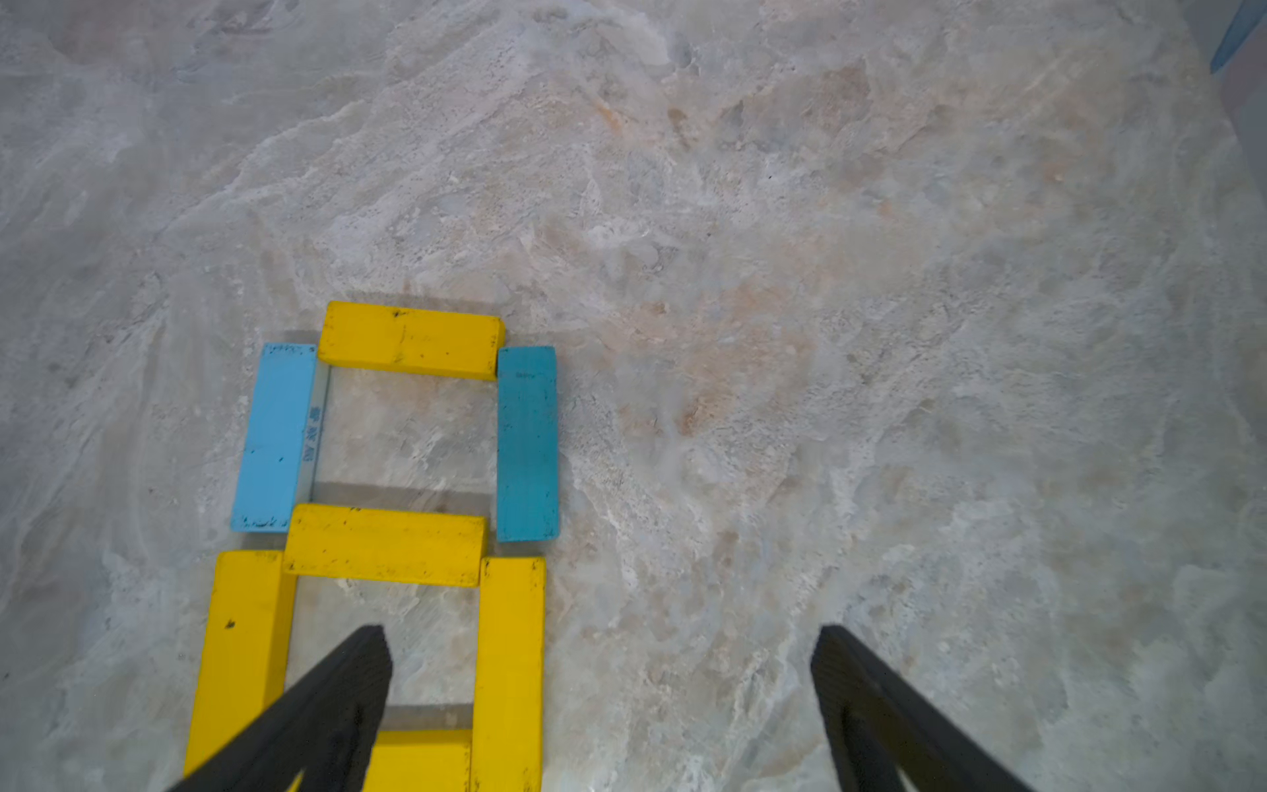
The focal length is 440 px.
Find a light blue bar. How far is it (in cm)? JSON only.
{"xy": [275, 440], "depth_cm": 21.8}
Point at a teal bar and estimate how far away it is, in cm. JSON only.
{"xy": [526, 443], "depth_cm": 22.1}
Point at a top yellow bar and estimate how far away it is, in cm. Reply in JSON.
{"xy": [410, 341], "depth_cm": 23.0}
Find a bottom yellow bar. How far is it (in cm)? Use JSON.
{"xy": [417, 760], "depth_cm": 19.2}
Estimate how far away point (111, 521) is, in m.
0.221
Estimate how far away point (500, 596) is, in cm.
20.6
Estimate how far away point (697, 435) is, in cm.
23.9
